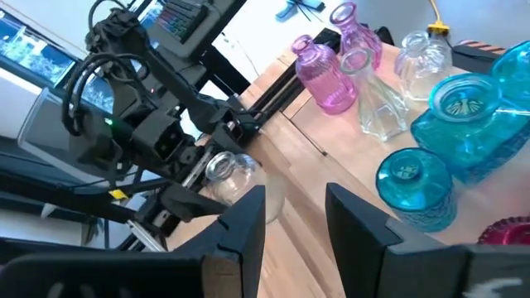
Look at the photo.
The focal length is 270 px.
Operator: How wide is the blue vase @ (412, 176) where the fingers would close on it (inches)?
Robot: About 2.2 in.
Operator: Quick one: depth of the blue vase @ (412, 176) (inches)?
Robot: About 9.1 in.
